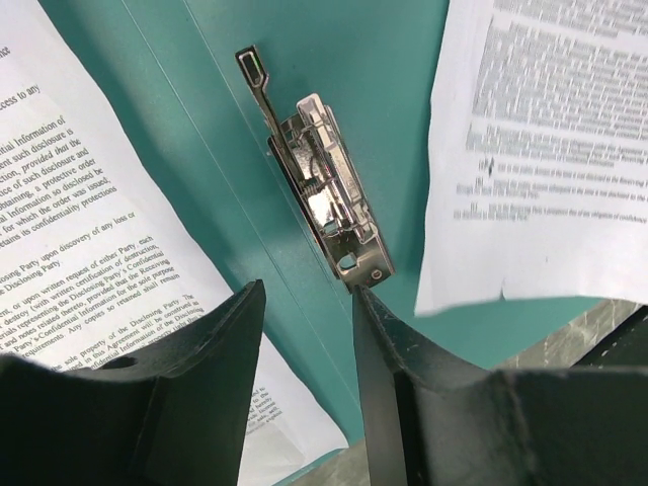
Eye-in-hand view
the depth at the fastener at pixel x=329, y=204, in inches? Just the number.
7.3
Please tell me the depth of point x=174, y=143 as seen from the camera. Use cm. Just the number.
16.9
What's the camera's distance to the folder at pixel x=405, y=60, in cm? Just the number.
18.1
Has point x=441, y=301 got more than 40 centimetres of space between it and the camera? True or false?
False
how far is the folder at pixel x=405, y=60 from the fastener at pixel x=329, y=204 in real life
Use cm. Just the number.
7.5
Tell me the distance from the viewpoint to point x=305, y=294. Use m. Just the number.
0.212
